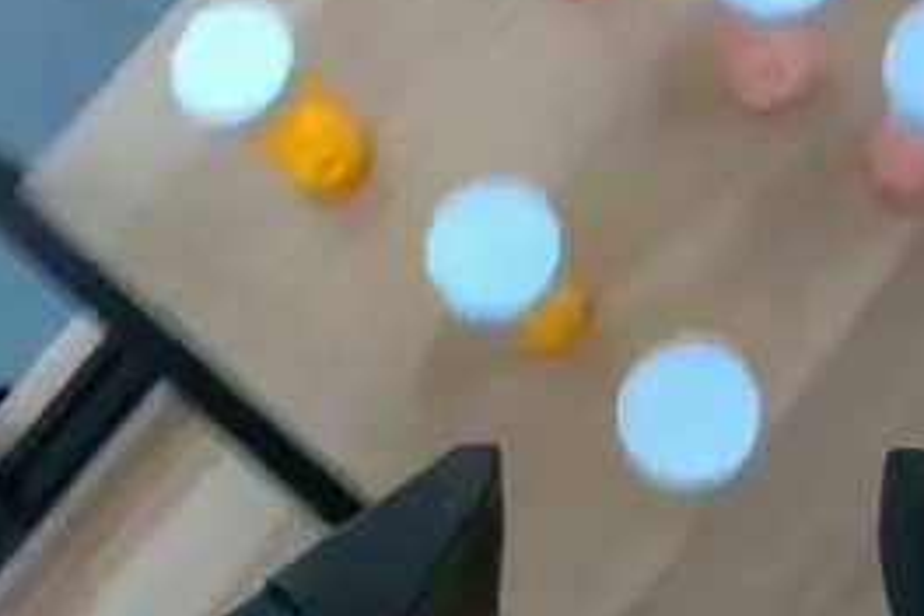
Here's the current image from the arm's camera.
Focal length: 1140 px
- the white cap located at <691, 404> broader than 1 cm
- yes
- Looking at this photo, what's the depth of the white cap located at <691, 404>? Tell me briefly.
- Depth: 21.1 cm.
